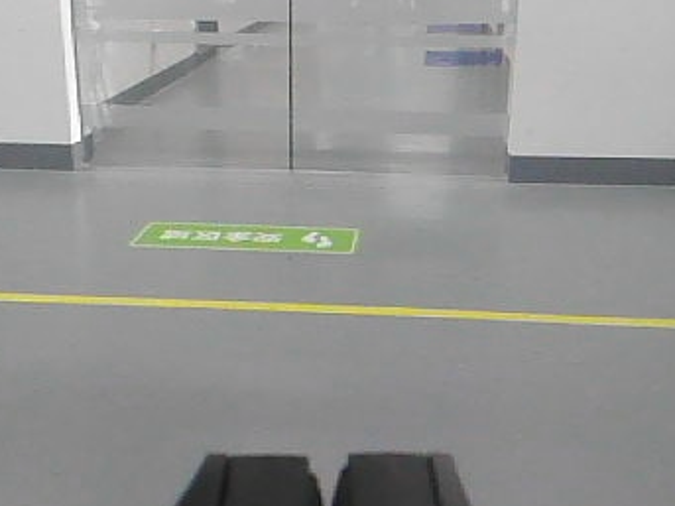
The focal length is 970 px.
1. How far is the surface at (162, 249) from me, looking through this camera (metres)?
About 3.073 metres
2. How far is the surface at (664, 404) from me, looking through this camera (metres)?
About 2.128 metres
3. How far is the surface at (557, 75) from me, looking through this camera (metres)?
About 3.765 metres
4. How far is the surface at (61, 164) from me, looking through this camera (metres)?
About 4.017 metres
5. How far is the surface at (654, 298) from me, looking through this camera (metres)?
About 2.709 metres
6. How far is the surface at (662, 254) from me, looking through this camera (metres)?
About 3.059 metres
